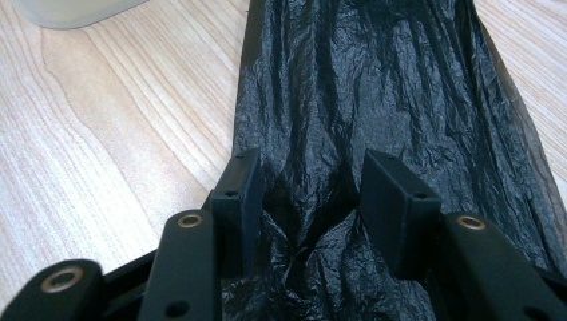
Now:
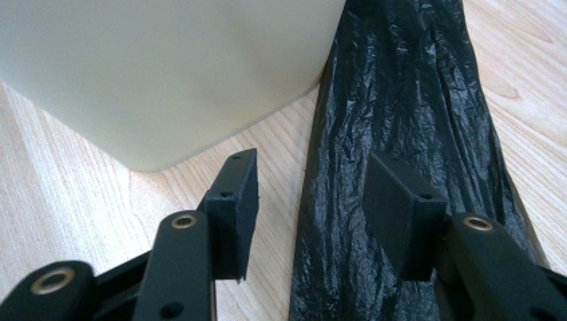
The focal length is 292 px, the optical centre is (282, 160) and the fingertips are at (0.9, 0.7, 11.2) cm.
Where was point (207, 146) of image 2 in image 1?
[137, 0]
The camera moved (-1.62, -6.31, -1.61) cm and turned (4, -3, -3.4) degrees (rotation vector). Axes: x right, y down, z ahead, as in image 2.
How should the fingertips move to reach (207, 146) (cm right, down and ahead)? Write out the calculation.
In image 1: (137, 0)
Lens distortion: small
With the camera's turn undone = (137, 0) rotated by (-4, 3, 3.4) degrees = (169, 22)
Parallax in y = 22 − 146 = -124 px
Pixels from centre = 22 − 160 = -138 px
Depth = (focal length × move down − pixels from centre × move ahead) ÷ parallax = (292 × (-6.31) − (-138) × (-1.61)) ÷ (-124) = (-1842.52 − 222.18) ÷ (-124) = -2064.7 ÷ (-124) = 16.7 cm
Right of the camera = (x − centre x) × depth ÷ focal length = (207 − 282) × 16.7 ÷ 292 = -4.3 cm
Down from the camera = (y − centre y) × depth ÷ focal length = (146 − 160) × 16.7 ÷ 292 = -0.8 cm
From the fingertips = (right, down, depth) − fingertips = (-4.3, -0.8, 16.7) − (0.9, 0.7, 11.2) = (-5.2, -1.5, 5.5) cm
Between the fingers? no
